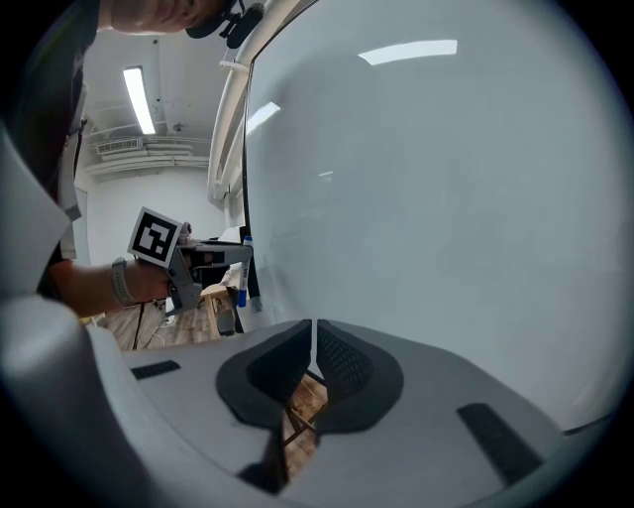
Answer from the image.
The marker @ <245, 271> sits 27.2 cm from the camera.
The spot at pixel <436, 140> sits 9.2 cm from the camera.
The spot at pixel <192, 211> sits 240.3 cm from the camera.
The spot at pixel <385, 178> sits 13.0 cm from the camera.
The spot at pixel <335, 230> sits 17.8 cm from the camera.
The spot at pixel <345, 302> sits 18.4 cm from the camera.
